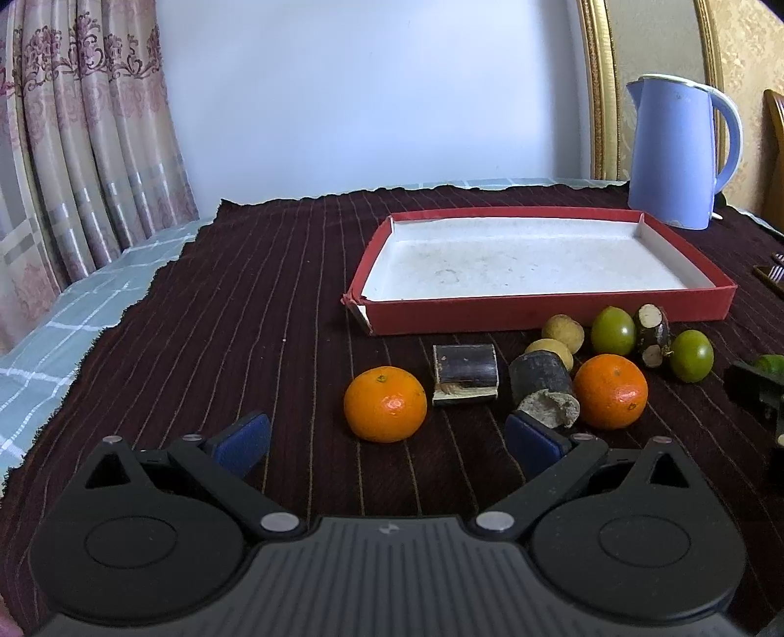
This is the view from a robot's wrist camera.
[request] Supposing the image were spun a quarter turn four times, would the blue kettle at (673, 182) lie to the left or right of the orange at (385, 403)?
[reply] Right.
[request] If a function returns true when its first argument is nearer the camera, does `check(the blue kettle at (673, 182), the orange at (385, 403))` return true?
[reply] No.
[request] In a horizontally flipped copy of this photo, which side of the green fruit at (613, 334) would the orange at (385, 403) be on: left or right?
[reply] Right.
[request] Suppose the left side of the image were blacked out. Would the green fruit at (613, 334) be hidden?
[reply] No.
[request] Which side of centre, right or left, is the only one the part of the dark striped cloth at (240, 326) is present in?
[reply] Left.
